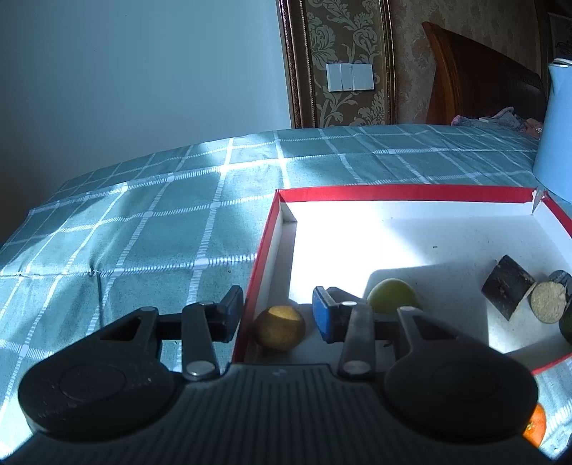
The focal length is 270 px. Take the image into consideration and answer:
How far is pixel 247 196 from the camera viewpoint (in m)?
0.318

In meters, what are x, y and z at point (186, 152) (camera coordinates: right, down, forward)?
(-0.187, -0.148, 0.502)

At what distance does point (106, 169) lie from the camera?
51.8 centimetres

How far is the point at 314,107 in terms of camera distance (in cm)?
72.9

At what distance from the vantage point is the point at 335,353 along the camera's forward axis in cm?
14.0

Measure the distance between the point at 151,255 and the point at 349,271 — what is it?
0.604ft

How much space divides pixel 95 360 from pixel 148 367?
0.017 m

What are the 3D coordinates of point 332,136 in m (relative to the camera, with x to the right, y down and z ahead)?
(0.101, -0.170, 0.482)

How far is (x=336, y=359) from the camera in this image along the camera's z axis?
5.39 inches

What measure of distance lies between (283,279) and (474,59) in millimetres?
1336

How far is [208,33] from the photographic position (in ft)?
1.891

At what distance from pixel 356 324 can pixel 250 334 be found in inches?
2.86

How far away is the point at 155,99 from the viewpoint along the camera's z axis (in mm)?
632

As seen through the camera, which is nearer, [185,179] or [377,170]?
[377,170]

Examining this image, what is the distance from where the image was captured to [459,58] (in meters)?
0.744

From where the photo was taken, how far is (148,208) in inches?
12.66

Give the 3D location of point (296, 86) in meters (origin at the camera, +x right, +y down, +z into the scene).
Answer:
(0.049, -0.393, 0.674)

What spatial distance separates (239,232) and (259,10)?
69.8cm

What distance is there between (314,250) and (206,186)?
0.206 m

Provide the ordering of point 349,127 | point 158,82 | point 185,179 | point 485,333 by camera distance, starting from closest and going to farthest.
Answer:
point 485,333
point 185,179
point 349,127
point 158,82

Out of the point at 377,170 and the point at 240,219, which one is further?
the point at 377,170

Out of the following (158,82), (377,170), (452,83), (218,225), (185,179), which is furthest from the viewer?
(452,83)
